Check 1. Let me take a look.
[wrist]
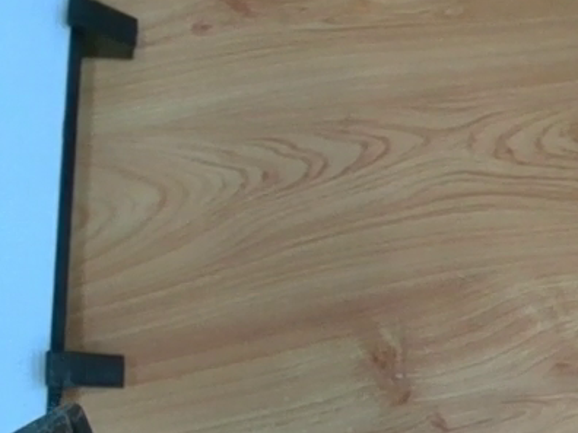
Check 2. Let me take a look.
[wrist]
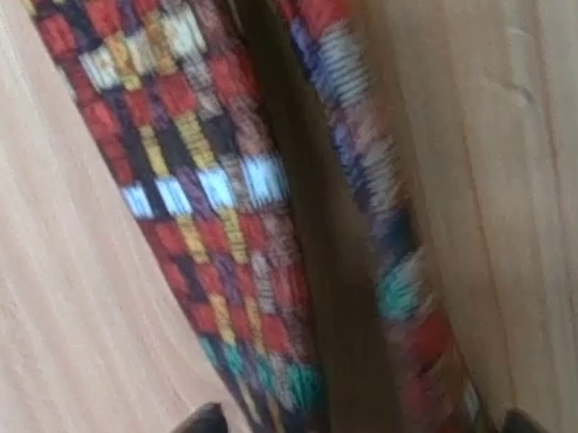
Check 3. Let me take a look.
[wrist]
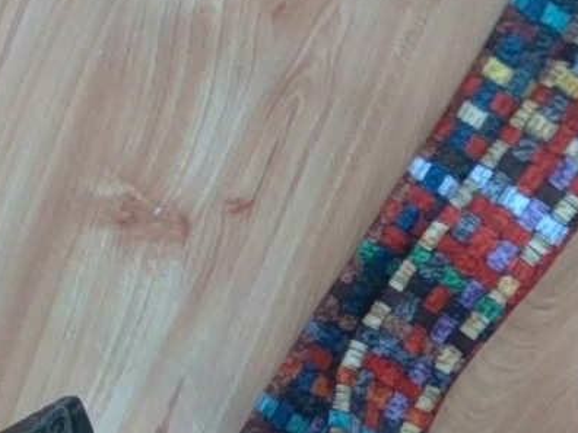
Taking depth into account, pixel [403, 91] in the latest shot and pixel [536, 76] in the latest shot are 4.0 cm apart.
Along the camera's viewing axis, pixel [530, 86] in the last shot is 27.1 cm out.
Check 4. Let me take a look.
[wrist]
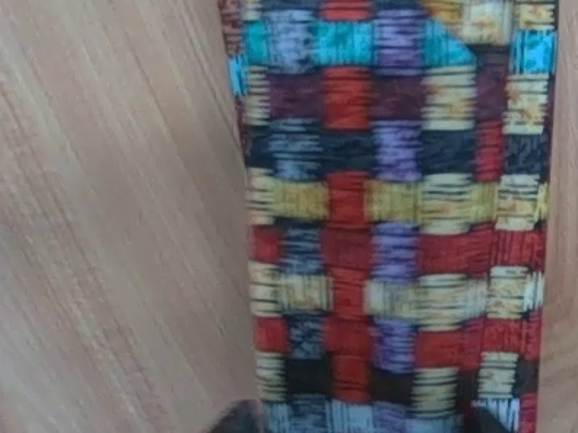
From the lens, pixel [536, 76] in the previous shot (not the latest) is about 27.0 cm away.
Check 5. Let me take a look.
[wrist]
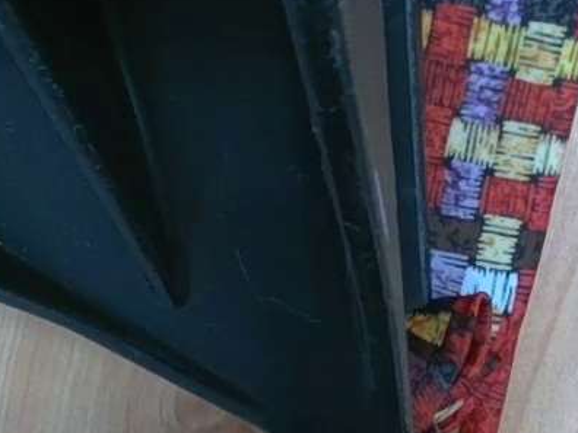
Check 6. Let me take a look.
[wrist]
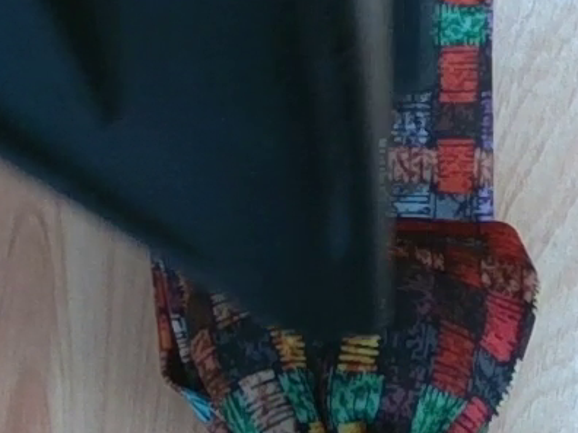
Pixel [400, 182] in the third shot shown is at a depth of 28.3 cm.
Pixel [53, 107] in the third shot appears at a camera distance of 31.5 cm.
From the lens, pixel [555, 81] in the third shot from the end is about 13.4 cm away.
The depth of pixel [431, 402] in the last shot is 10.8 cm.
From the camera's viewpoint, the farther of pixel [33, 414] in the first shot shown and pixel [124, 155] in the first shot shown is pixel [124, 155] in the first shot shown.
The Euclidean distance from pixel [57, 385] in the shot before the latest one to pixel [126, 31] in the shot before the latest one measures 9.4 cm.
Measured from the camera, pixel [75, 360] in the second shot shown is 20.6 cm away.
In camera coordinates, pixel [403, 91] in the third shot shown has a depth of 28.9 cm.
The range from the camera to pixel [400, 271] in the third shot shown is 27.8 cm.
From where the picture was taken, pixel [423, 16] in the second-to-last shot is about 14.5 cm away.
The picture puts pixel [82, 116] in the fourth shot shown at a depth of 14.8 cm.
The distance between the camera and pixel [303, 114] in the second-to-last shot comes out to 8.4 cm.
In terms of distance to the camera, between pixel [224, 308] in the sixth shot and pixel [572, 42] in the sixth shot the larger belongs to pixel [572, 42] in the sixth shot.
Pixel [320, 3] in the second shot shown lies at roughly 12.9 cm from the camera.
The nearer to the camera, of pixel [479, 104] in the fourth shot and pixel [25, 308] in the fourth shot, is pixel [479, 104] in the fourth shot.
